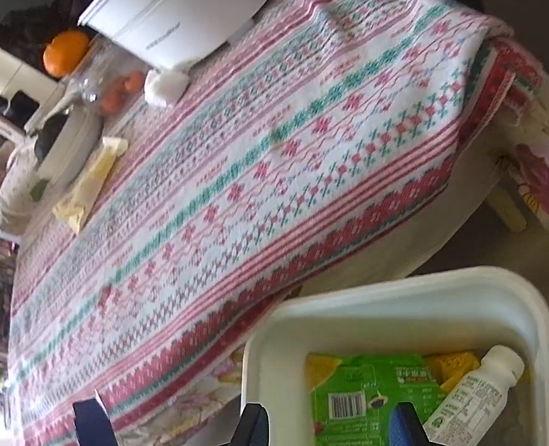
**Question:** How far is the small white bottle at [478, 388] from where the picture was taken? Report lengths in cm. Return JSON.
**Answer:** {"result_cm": 26.2}

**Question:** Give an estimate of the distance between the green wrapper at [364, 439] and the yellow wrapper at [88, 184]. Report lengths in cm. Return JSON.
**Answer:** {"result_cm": 47.4}

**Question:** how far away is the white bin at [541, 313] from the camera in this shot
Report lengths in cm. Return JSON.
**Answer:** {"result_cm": 17.3}

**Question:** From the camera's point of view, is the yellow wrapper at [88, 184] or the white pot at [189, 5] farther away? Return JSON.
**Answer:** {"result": "yellow wrapper"}

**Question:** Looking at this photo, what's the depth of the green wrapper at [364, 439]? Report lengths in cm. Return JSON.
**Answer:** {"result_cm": 27.9}

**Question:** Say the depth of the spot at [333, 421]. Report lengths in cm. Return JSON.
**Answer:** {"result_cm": 29.0}

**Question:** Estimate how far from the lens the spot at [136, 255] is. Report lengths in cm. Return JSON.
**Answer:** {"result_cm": 37.5}

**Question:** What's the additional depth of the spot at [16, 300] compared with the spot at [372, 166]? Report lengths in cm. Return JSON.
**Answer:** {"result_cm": 40.6}

